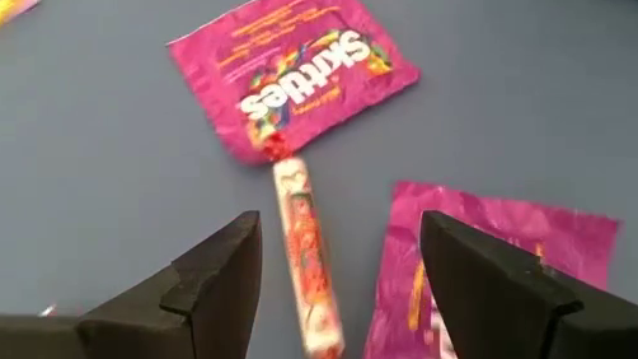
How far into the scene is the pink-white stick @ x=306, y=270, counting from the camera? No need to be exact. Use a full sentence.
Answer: From the viewpoint of this photo, the pink-white stick @ x=306, y=270 is 135 mm away.
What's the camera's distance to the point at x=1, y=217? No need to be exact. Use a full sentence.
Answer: Along the camera's viewing axis, the point at x=1, y=217 is 153 mm out.
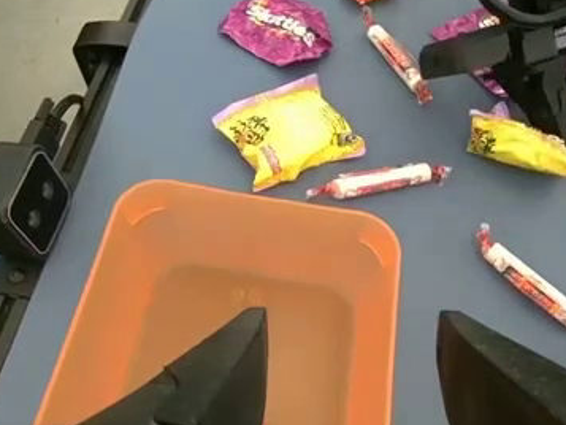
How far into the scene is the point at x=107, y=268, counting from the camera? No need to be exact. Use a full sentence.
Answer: From the viewpoint of this photo, the point at x=107, y=268 is 219 mm away.
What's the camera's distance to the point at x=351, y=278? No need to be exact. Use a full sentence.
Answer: Along the camera's viewing axis, the point at x=351, y=278 is 262 mm out.
